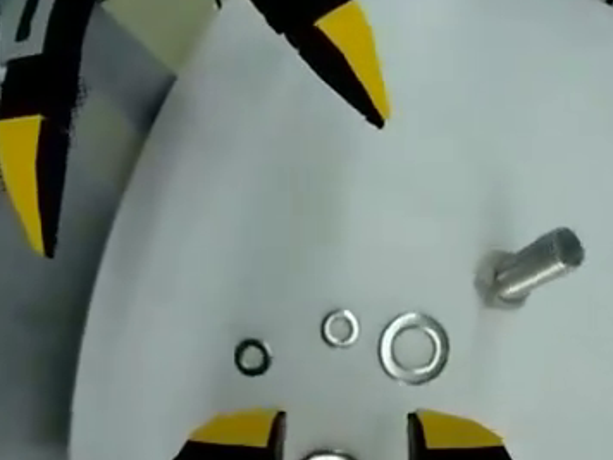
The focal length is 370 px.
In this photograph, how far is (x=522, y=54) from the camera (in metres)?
0.24

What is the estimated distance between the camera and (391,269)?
187mm

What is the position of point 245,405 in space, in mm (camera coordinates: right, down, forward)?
(-32, 88, 168)

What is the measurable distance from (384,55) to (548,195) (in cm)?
15.0

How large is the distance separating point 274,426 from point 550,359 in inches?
6.40

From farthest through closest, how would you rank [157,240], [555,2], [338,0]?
[555,2], [157,240], [338,0]

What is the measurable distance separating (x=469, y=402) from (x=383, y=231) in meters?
0.10

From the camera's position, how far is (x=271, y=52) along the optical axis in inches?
9.83

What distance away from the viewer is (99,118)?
20.3 cm

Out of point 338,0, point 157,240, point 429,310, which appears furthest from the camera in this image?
point 157,240

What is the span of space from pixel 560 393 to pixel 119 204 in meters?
0.30

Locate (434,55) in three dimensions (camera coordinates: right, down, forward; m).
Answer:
(0.094, -0.132, 0.240)

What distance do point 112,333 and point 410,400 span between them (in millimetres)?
169

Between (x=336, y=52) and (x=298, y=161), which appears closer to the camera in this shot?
(x=336, y=52)

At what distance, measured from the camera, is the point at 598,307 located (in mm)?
168

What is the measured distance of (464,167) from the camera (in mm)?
206

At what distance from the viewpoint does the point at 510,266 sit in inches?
6.03

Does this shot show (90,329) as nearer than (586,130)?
Yes

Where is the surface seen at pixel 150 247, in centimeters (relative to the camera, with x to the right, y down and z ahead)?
(-9.2, 0.9, 20.2)

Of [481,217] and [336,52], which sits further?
[481,217]

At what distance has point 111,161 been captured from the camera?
21.6 centimetres

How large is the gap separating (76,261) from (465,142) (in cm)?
26.0

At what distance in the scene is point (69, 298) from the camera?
197 mm
